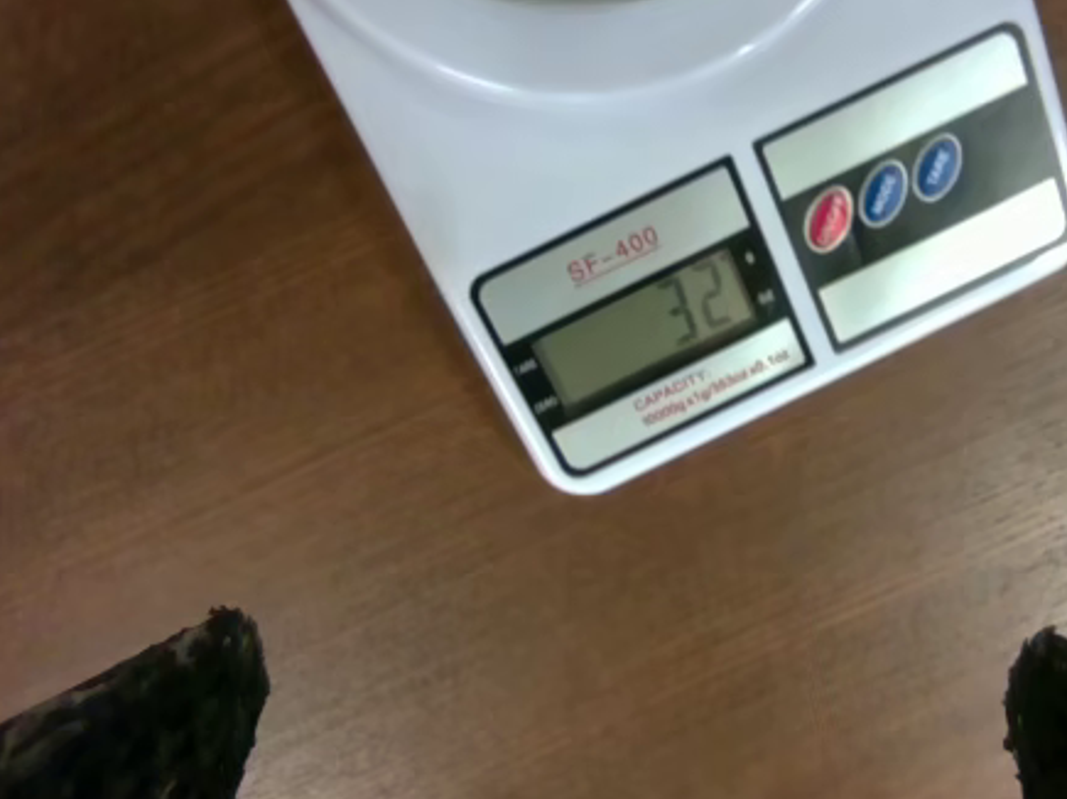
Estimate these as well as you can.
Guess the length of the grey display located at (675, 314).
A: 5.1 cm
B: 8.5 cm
A
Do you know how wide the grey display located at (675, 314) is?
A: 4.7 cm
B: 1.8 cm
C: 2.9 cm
B
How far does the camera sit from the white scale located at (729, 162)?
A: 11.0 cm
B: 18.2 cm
B
